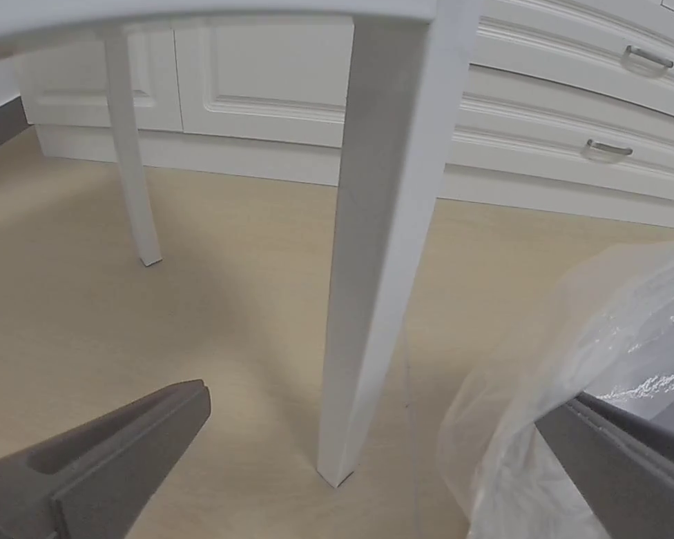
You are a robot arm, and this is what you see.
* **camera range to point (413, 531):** 275 millimetres
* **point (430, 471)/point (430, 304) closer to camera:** point (430, 471)
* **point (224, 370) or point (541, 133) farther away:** point (541, 133)
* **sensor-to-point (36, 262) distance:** 456 millimetres
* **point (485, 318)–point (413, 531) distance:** 279 millimetres
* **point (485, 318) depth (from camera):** 458 millimetres
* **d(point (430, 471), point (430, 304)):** 219 millimetres
